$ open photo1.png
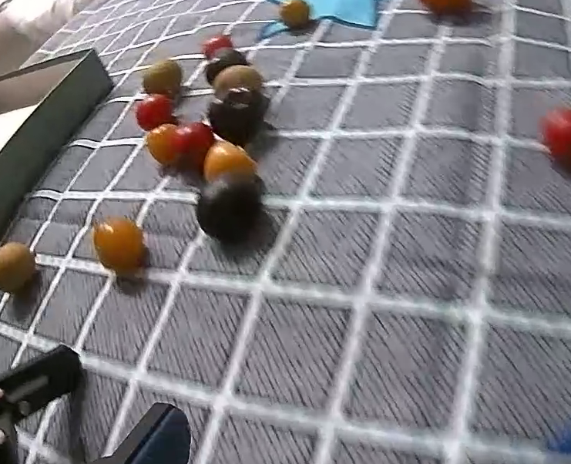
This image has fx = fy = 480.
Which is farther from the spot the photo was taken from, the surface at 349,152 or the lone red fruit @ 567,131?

the surface at 349,152

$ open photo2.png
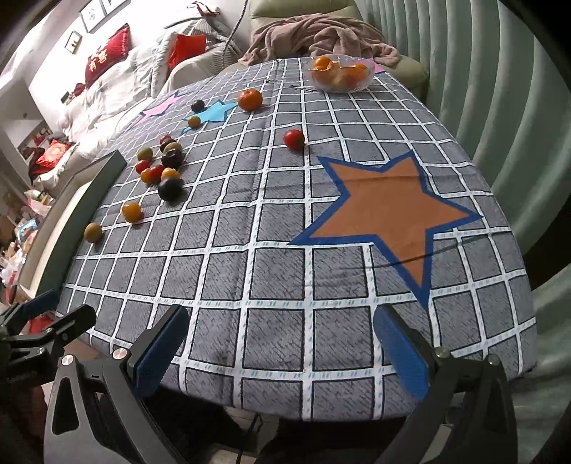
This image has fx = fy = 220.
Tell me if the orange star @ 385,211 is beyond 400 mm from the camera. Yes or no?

no

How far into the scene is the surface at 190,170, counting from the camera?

237 mm

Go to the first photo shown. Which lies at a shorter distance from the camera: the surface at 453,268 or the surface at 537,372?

the surface at 537,372

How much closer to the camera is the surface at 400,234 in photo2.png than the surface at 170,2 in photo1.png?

298 mm

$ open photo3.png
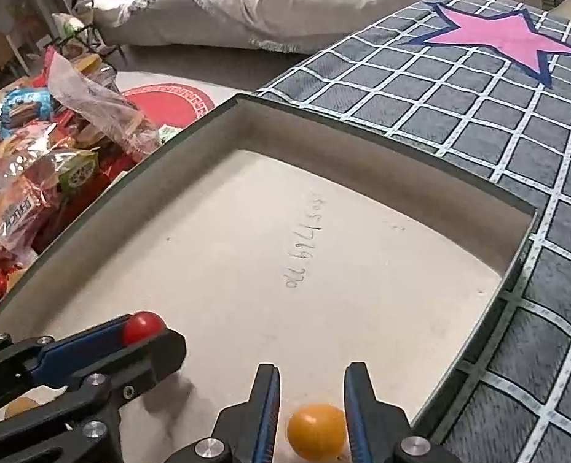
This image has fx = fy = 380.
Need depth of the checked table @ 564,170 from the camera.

196 mm

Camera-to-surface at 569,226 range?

171 mm

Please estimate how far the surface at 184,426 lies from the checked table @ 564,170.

267 mm

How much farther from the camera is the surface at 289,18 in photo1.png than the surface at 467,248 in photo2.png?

177 mm

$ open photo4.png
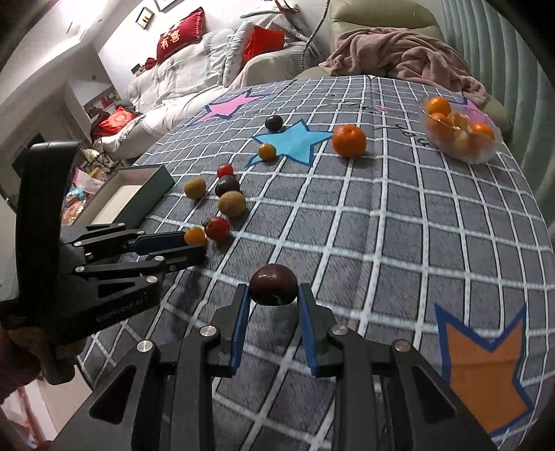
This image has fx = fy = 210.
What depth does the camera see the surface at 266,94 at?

460 mm

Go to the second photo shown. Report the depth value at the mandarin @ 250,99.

280 mm

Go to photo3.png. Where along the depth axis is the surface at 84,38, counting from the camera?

1970 mm

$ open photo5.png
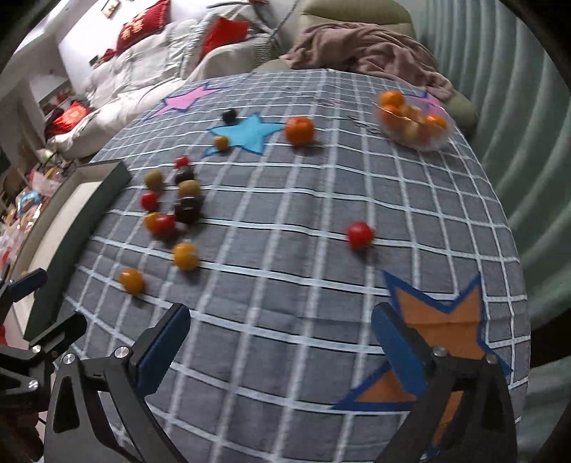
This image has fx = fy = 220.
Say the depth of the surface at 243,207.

201 mm

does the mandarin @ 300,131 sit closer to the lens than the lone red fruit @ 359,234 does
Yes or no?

no

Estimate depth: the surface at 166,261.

177 mm

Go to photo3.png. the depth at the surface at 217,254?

207 mm

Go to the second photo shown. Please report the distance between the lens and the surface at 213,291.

145 mm

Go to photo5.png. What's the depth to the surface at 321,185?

205 mm

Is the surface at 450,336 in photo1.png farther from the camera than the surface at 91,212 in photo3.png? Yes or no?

no

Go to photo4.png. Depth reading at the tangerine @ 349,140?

198 mm

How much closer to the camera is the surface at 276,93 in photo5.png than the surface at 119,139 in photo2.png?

72 mm

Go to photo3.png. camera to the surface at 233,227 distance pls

218 mm

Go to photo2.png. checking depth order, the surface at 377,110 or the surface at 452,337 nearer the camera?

the surface at 452,337

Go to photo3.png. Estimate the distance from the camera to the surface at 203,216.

230 mm

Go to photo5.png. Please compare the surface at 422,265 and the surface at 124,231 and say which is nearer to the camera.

the surface at 422,265

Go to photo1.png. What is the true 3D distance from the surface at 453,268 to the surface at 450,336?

26 mm

